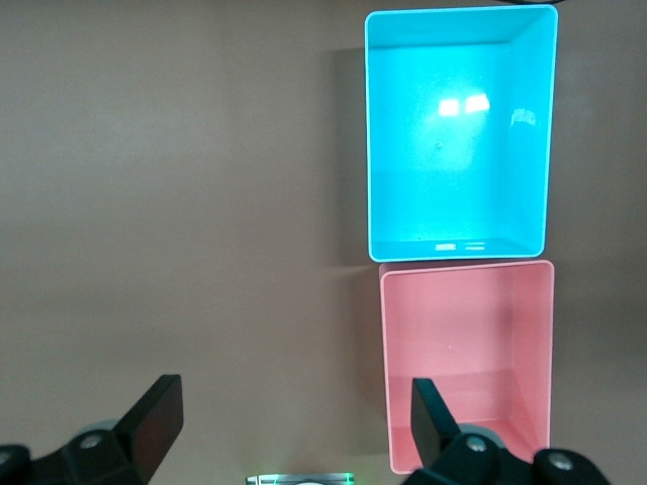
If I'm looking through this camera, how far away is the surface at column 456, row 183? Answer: 61.3 centimeters.
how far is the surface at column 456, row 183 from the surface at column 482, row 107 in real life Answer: 12.0 centimeters.
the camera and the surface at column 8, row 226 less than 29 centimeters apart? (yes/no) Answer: No.
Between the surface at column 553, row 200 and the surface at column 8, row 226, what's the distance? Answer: 87.9 centimeters.
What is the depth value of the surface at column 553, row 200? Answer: 61.4 centimeters.
